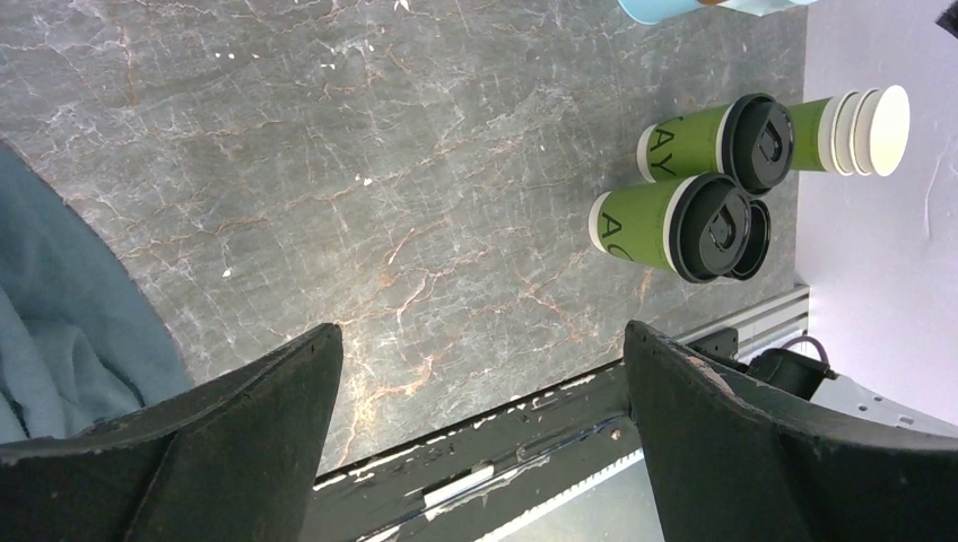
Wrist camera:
How far back from the lens is the cup at pixel (x=670, y=225) (centimetres)?
about 38 centimetres
How far away from the viewer does the black lid at pixel (x=763, y=234) sit (centimetres)?
about 55 centimetres
Give me the longest visible dimension of the cup at pixel (x=670, y=225). In centimetres, please.
about 13 centimetres
